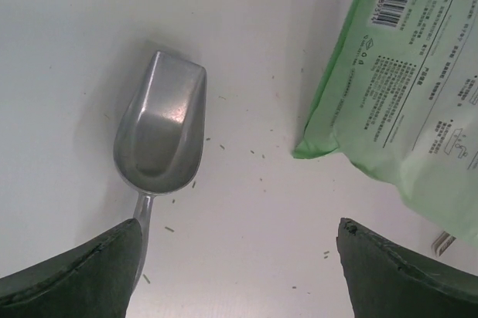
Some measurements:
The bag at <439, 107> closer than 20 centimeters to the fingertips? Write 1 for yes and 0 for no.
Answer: 0
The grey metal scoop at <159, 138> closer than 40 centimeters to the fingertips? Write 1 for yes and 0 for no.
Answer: 1
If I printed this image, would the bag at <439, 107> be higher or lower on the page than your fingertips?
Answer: higher
